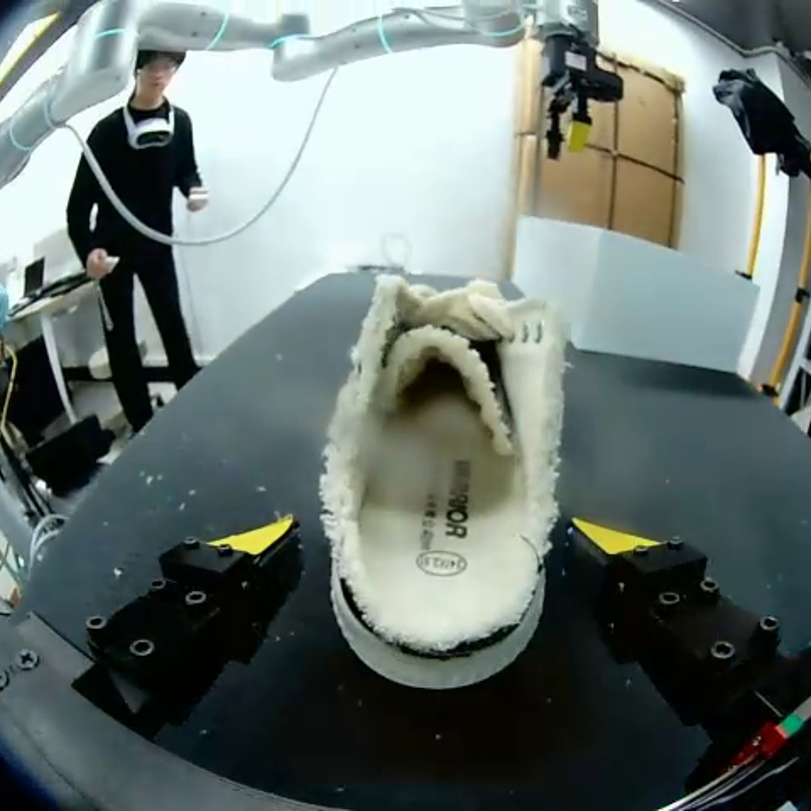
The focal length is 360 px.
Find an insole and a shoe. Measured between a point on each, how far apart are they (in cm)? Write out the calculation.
Insole: pixel (448, 558), depth ≈ 11.7 cm
Shoe: pixel (423, 519), depth ≈ 13.3 cm
Gap in the image plane ≈ 1.3 cm
Depth gap = 13.3 - 11.7 = 1.6 cm
Distance = √(gap in the image plane² + depth gap²) = √(1.3² + 1.6²) = 2.1 cm
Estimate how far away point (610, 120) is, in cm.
102.5
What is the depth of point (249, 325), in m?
1.61
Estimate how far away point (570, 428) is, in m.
0.24
